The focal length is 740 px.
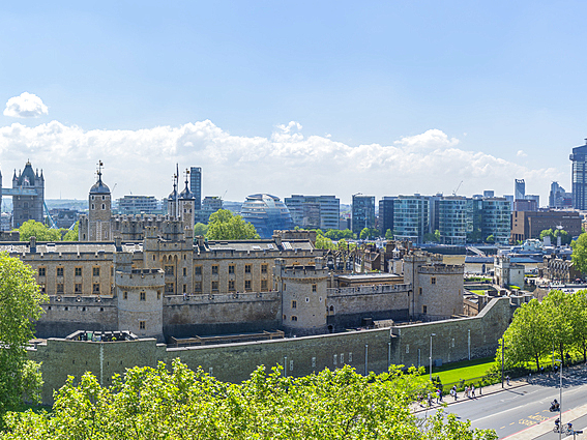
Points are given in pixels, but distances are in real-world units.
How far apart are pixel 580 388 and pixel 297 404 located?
43516 mm

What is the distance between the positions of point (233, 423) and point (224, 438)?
3.59 ft

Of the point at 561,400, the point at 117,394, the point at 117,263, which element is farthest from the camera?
the point at 117,263

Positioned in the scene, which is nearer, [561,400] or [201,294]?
[561,400]

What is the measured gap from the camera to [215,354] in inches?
2694

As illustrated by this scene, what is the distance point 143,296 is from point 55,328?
10021mm

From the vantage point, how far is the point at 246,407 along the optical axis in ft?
116

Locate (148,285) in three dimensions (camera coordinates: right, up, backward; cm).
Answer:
(-1404, -634, -7311)

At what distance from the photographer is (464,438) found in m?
37.5

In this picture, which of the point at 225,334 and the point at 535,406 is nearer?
the point at 535,406

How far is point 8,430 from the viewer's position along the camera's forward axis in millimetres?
54076

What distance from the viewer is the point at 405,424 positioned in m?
36.7

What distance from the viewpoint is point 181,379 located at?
122 ft

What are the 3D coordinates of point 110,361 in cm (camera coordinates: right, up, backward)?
(-1572, -1221, -6491)

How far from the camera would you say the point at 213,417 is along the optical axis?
109 ft

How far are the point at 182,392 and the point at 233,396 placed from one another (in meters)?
3.20

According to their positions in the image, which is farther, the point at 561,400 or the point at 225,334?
the point at 225,334

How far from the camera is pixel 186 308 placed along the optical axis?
78.3m

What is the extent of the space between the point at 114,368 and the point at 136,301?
9.50m

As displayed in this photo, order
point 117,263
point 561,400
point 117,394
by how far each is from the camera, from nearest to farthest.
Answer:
point 117,394 < point 561,400 < point 117,263

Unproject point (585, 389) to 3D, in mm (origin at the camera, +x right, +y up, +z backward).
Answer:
(28269, -16447, -70576)

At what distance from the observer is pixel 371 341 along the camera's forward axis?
254ft

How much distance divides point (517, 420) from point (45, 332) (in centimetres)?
4612
